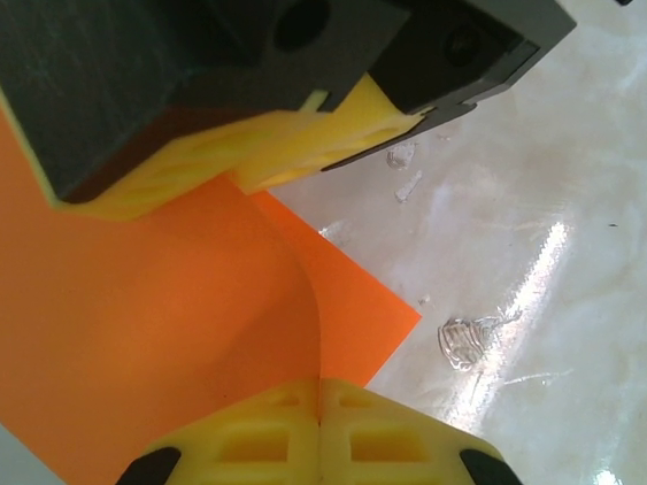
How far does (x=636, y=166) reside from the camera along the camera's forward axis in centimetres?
13.9

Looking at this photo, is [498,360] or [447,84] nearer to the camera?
[447,84]

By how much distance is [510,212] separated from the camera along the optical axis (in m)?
0.14

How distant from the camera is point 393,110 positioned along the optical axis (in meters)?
0.07

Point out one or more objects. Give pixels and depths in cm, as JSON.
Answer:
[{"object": "paper", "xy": [129, 301], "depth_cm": 12.1}]

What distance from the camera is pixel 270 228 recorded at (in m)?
0.13

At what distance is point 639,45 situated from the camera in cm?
14.2

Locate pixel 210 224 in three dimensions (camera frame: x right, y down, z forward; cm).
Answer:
(-3.1, -0.5, 12.6)

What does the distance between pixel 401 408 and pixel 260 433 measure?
2.4 centimetres

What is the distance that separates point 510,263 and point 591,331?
0.03 m

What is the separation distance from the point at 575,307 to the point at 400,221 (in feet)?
0.19

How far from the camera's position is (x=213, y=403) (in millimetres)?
123

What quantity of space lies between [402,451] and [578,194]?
0.339 ft

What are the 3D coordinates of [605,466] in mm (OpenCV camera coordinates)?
(82, 65, 132)

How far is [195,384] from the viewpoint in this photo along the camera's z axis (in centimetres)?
12.3

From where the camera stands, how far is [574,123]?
0.14 metres

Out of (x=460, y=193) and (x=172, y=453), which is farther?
(x=460, y=193)
